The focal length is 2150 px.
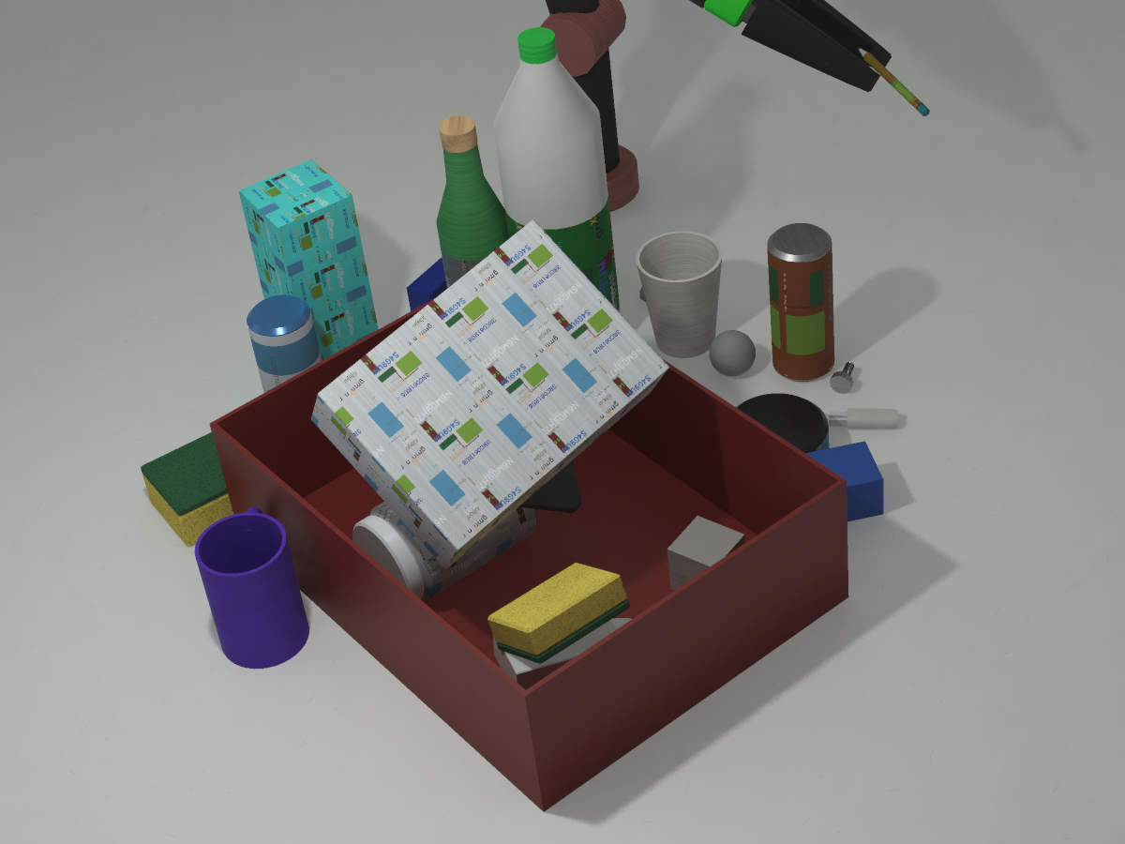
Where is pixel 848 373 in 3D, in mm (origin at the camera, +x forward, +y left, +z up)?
(1824, -243, 41)

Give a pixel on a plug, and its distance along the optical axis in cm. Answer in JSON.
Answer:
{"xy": [864, 418], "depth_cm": 177.8}

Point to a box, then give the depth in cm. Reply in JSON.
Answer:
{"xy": [487, 393], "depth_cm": 156.7}

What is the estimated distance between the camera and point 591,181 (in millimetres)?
1765

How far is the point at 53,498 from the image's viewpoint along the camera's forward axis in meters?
1.821

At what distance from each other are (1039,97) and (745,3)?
1.494 ft

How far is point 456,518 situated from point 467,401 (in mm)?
88

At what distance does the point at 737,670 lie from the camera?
158.7 centimetres

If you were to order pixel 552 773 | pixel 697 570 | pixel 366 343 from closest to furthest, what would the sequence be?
pixel 552 773 → pixel 697 570 → pixel 366 343

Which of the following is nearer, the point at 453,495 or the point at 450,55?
the point at 453,495

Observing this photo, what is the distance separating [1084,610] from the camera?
1606mm

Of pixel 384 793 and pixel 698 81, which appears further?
pixel 698 81

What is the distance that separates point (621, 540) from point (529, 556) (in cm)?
7.4

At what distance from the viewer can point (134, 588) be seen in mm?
1727

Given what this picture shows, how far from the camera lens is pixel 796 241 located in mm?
1768

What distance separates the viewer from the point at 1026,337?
1.856 m

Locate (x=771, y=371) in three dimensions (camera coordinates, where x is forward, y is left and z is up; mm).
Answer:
(1854, -180, 43)

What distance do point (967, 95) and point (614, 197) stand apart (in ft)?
1.272

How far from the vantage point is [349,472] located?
180.4 cm
